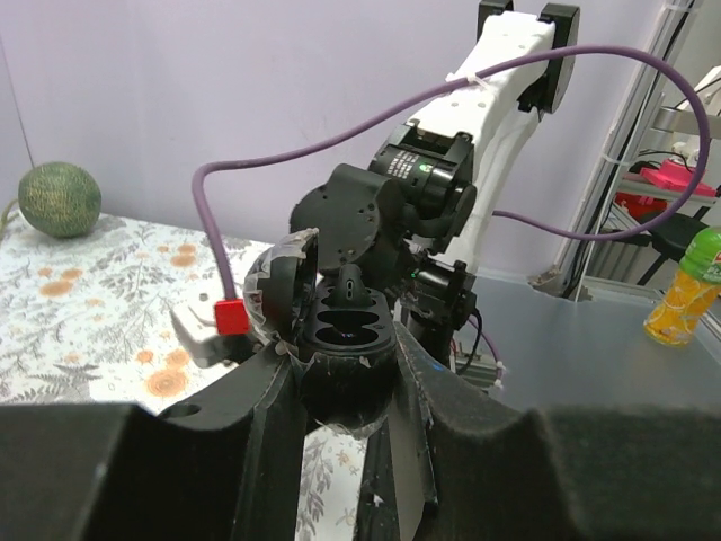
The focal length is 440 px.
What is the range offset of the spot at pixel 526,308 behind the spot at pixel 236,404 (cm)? roughly 66.0 cm
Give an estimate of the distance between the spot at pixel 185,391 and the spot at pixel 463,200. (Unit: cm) roughly 36.7 cm
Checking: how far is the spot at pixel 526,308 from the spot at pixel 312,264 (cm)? roughly 68.0 cm
